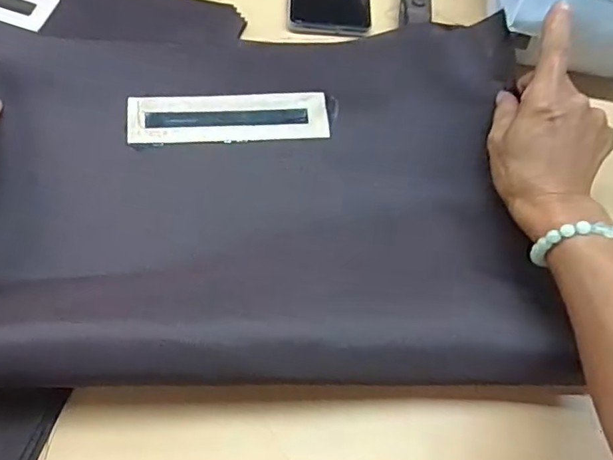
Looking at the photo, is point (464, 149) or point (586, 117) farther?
point (464, 149)

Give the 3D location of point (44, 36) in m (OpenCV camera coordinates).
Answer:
(-0.216, -0.160, 0.396)

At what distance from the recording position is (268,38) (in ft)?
1.48

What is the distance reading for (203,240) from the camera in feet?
1.24

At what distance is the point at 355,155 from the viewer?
0.41m

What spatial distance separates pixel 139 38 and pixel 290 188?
18.5 cm

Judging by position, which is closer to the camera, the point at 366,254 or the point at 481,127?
the point at 366,254

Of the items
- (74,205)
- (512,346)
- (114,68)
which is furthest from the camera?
(114,68)

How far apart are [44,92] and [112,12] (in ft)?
0.33

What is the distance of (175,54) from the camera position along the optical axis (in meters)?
0.42

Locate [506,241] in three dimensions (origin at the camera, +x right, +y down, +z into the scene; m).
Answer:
(0.129, 0.007, 0.378)

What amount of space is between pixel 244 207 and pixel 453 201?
14.8 centimetres

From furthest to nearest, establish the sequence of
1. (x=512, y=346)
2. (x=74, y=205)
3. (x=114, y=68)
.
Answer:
1. (x=114, y=68)
2. (x=74, y=205)
3. (x=512, y=346)

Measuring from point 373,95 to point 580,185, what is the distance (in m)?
0.16

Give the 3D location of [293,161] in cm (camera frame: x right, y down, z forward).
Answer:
(-1.3, -5.3, 40.6)

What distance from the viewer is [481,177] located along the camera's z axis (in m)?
0.40

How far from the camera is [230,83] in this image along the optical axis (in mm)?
419

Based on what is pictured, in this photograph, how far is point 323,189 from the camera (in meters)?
0.40

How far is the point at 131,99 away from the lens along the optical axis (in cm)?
39.6

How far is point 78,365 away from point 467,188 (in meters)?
0.28

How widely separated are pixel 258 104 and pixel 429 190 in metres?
0.15

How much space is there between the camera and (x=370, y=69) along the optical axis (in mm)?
442
